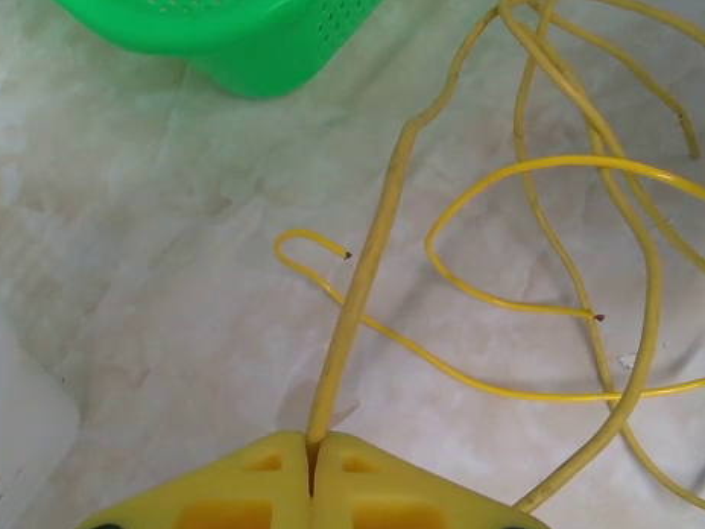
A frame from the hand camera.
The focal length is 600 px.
The scene depth at the spot at column 452, row 487 is 76 mm.
The spot at column 470, row 31 is more remote from the camera than the spot at column 351, row 499 by 210 mm.
The distance between the lens and the spot at column 111, row 461 is 251 mm.
The spot at column 681, row 268 has a depth from the camera of 240 mm.
The spot at column 496, row 26 appears at a camera distance of 285 mm.
Relative to the camera, the spot at column 131, row 307 sits at a depth of 271 mm.
Straight-line distance, the spot at column 681, row 268 to the spot at column 496, row 26: 136 mm.
